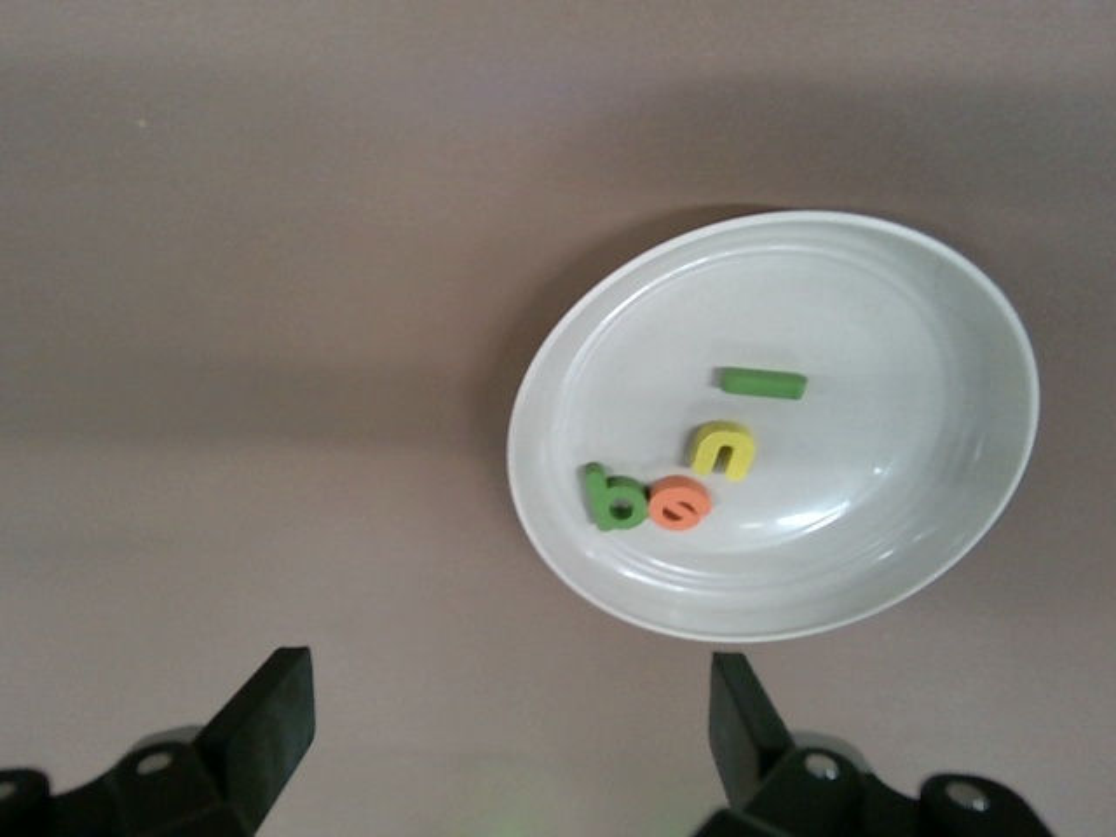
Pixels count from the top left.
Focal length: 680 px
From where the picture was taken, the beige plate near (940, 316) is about 238 mm away.
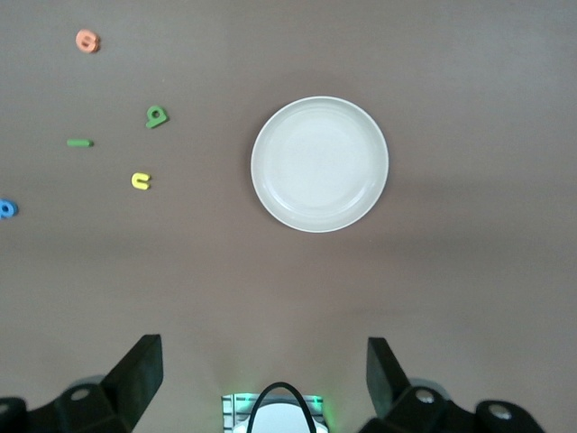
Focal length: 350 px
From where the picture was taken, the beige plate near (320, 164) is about 519 mm away.
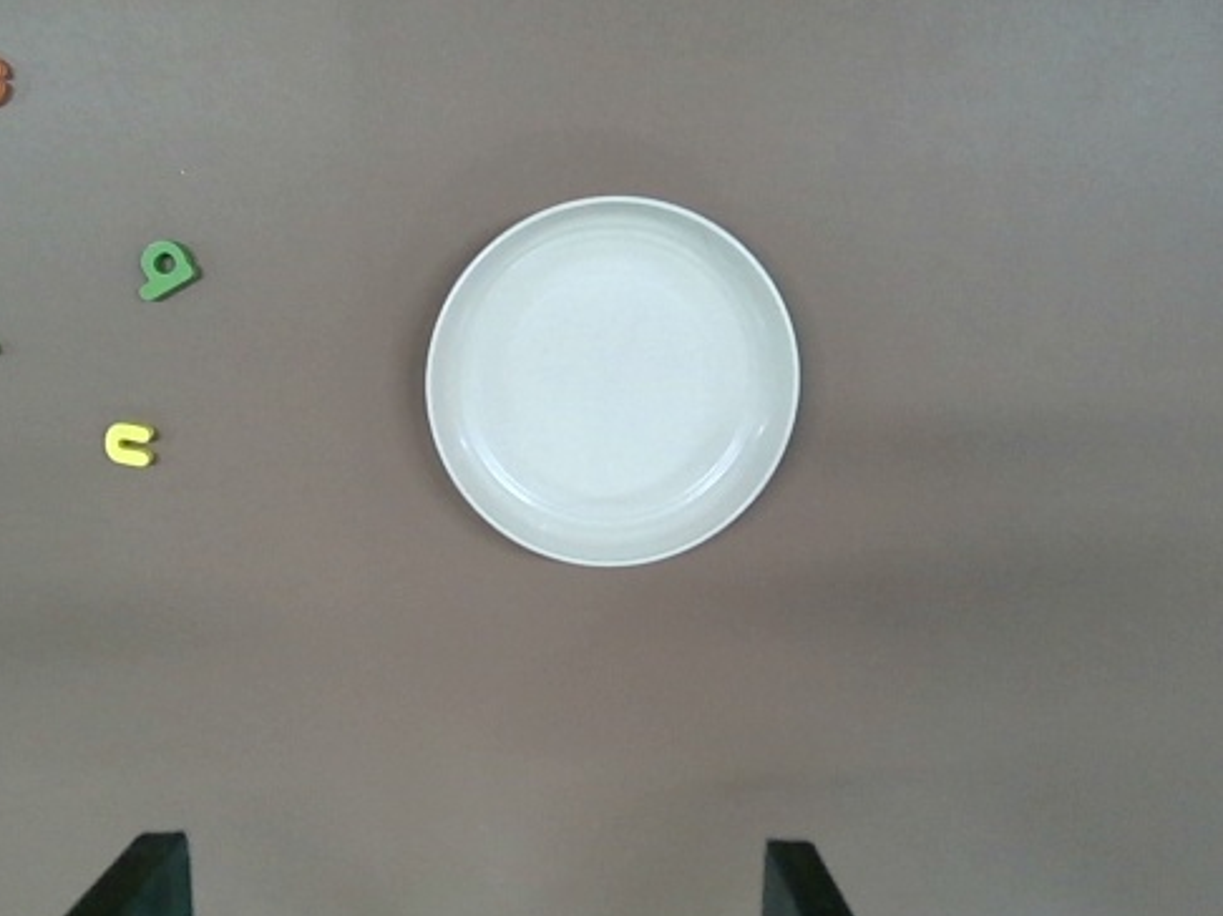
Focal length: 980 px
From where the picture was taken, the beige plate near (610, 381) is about 533 mm away.
